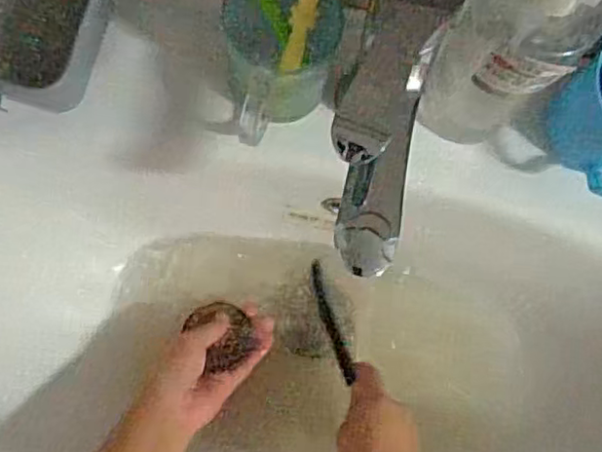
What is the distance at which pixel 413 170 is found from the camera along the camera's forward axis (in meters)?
0.575

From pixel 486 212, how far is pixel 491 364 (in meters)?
0.145

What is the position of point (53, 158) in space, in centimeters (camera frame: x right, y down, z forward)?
(-20.6, -5.5, 54.3)

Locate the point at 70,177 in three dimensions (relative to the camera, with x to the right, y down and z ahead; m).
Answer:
(-0.195, -0.039, 0.552)

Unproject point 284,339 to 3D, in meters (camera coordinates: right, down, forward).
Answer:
(-0.015, 0.108, 0.590)

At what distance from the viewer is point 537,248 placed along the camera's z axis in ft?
1.816

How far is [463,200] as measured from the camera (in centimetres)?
57.8

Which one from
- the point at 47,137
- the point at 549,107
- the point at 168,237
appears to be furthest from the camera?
the point at 168,237

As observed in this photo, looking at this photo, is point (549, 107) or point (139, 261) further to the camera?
point (139, 261)

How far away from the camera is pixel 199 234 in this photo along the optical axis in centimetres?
59.7

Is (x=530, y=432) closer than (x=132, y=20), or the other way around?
(x=132, y=20)

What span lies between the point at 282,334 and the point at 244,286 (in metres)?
0.058

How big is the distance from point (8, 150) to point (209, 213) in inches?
6.80

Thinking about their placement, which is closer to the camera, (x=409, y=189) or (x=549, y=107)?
(x=549, y=107)

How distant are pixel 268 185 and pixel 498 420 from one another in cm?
31.0

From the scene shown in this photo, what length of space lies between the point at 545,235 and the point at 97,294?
0.399 metres

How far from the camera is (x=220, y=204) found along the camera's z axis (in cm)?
59.1

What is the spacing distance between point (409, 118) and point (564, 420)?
0.351m

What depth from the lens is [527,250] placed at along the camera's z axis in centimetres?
55.8

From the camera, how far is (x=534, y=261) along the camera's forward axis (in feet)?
1.826

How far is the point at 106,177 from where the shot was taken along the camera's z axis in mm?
565

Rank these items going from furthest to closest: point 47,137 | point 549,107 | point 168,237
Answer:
1. point 168,237
2. point 47,137
3. point 549,107

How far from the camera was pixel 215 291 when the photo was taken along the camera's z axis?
1.961 ft
